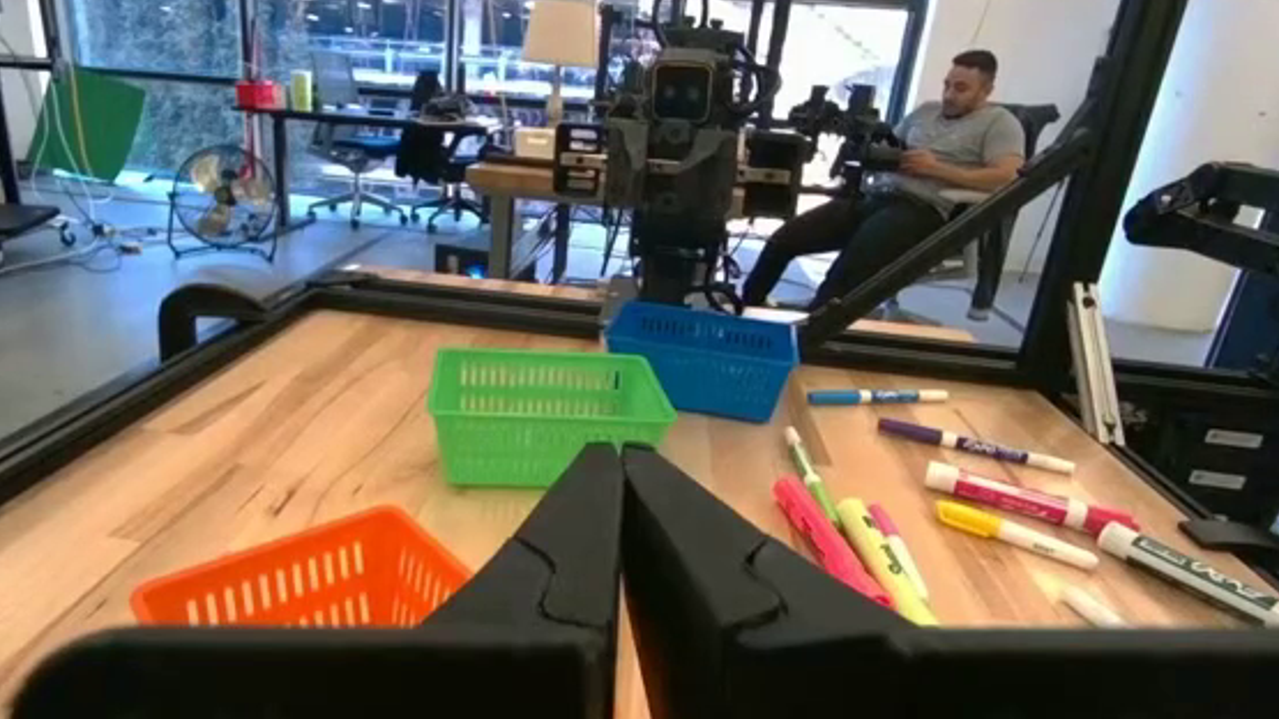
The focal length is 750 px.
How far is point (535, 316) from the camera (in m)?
0.764
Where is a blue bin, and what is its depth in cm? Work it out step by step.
Location: (724, 358)
Edge pixels: (609, 347), (786, 376)
Size in pixels = √((786 - 609)² + (376 - 347)²) = 179 px
Real size ≈ 13.8 cm
Depth = focal length × real size / size in pixels = 750 × 13.8 / 179 = 57.8 cm
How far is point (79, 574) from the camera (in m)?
0.367
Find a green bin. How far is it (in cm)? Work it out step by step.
Location: (515, 443)
Edge pixels: (433, 415), (668, 424)
Size in pixels = √((668 - 433)² + (424 - 415)²) = 235 px
Real size ≈ 14.5 cm
Depth = focal length × real size / size in pixels = 750 × 14.5 / 235 = 46.3 cm
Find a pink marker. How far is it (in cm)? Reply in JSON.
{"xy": [1068, 512], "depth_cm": 46.6}
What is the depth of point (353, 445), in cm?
51.2
